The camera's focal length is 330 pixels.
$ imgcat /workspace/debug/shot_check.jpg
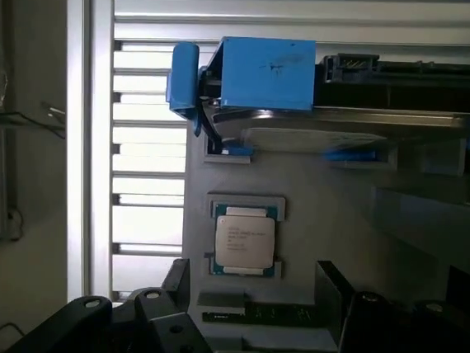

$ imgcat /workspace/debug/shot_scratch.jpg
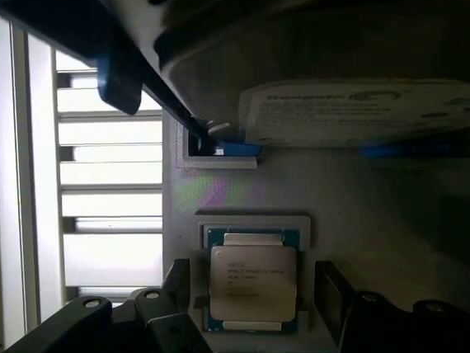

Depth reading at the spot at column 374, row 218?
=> 169 mm.
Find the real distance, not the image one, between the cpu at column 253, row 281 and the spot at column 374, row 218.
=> 70 mm.
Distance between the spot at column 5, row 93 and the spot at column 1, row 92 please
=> 2 mm.
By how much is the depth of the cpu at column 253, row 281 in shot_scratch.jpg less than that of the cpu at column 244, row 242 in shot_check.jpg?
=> 77 mm.
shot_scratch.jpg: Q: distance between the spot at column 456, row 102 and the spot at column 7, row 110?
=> 203 mm.
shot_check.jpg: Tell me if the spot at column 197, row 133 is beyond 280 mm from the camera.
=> No.
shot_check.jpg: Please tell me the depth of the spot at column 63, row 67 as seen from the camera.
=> 1029 mm.
